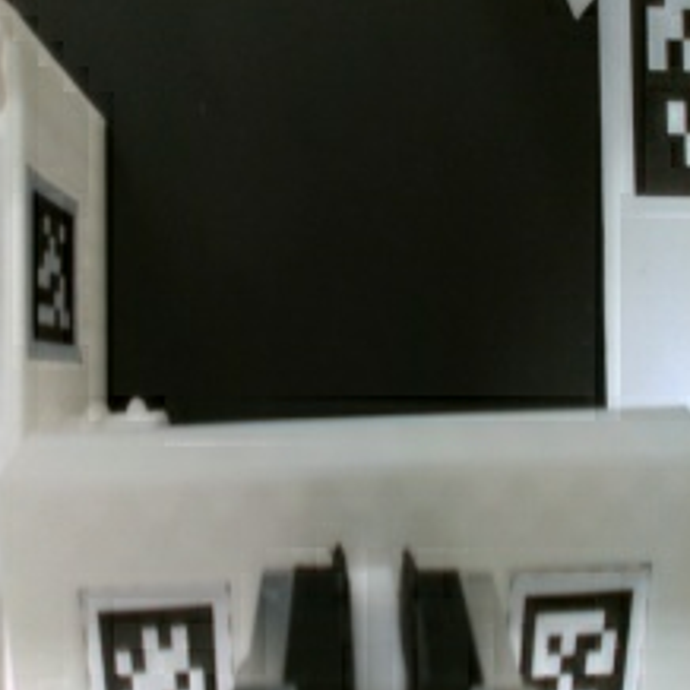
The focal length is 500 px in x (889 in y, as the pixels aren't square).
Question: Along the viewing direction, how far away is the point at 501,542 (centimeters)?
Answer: approximately 7.8 cm

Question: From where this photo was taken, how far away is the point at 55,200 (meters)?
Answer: approximately 0.124 m

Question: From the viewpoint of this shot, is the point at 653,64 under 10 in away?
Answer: yes

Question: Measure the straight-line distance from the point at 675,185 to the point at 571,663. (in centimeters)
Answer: approximately 12.5 cm

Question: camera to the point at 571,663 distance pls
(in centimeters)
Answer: approximately 8.2 cm

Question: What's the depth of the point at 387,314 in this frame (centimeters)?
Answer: approximately 16.1 cm

